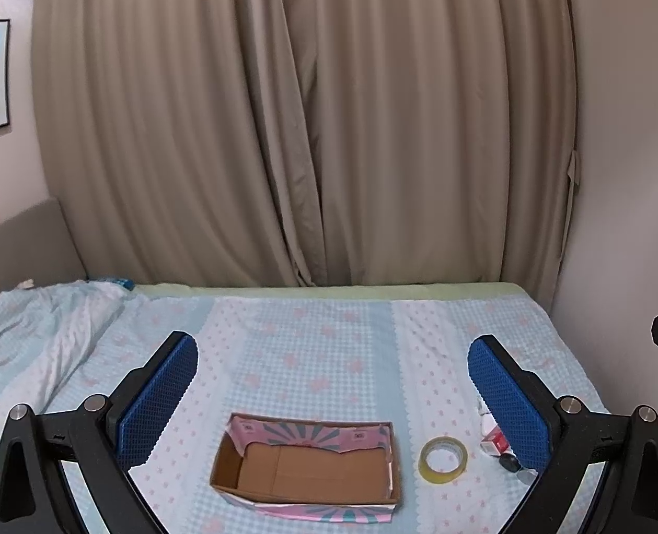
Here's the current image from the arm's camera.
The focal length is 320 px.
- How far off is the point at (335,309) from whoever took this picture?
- ~99.0 cm
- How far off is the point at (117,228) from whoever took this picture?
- ~110.2 cm
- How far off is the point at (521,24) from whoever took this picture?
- ~63.7 cm
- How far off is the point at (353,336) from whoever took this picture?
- ~88.7 cm
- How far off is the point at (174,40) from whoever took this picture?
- ~75.4 cm
